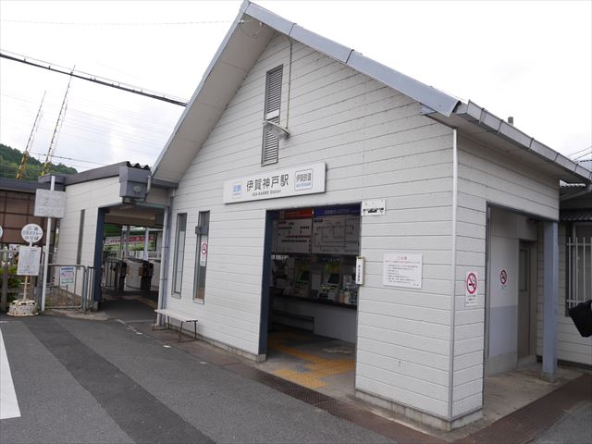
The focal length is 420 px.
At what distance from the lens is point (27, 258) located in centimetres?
1047

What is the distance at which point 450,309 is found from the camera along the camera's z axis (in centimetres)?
464

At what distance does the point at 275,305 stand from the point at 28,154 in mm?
61148

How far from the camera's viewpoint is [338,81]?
6.37 m

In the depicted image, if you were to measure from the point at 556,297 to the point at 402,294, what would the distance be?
3625 mm

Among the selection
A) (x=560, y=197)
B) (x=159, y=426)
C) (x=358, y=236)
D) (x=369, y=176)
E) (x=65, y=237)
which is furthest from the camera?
(x=65, y=237)

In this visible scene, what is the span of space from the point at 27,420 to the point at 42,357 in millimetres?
2744

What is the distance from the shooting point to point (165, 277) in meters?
10.1

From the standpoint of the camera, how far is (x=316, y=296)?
407 inches

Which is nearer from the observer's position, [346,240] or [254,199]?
[254,199]

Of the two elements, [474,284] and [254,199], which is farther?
[254,199]

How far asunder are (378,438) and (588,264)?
5865 millimetres

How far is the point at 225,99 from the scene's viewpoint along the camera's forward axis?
8789 mm

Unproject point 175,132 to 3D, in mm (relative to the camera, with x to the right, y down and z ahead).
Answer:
(-2556, -1890, 8898)

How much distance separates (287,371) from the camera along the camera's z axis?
6.92m

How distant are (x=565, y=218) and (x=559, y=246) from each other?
634 mm

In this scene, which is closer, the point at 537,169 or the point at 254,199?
the point at 537,169

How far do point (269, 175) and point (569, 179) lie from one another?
5068mm

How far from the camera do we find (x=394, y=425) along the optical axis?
4754 mm

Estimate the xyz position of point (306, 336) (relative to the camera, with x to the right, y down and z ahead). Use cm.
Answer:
(25, 267, 983)

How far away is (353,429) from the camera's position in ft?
15.2

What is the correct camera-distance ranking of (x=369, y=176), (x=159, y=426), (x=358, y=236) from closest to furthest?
(x=159, y=426)
(x=369, y=176)
(x=358, y=236)

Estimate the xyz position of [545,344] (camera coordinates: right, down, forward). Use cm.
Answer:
(419, 206, 706)
